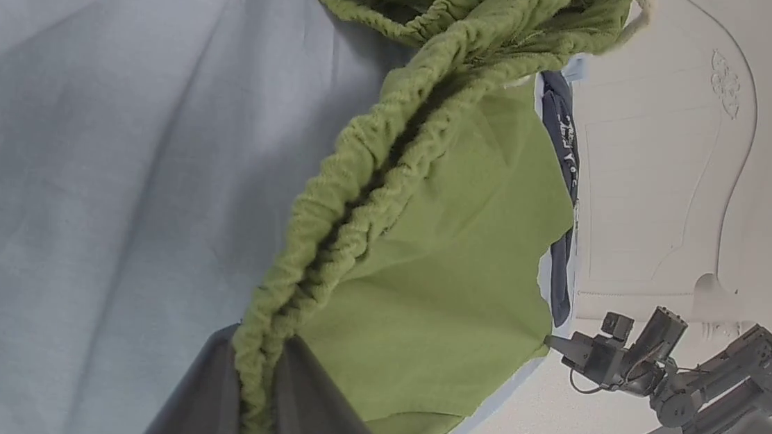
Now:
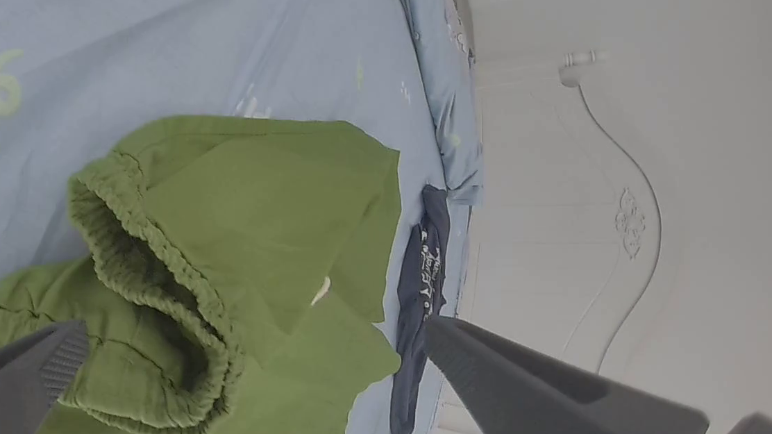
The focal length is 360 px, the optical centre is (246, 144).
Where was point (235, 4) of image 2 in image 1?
out of view
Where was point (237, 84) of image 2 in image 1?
out of view
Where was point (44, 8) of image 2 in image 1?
out of view
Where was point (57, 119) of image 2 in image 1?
out of view
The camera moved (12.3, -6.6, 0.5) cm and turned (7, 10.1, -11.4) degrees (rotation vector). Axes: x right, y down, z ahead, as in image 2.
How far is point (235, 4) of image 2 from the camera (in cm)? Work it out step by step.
Same point in image 1: out of view, so can't triangulate
Estimated depth ≈ 29.1 cm
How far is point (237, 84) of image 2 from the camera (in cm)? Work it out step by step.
Same point in image 1: out of view, so can't triangulate
Estimated depth ≈ 28.5 cm
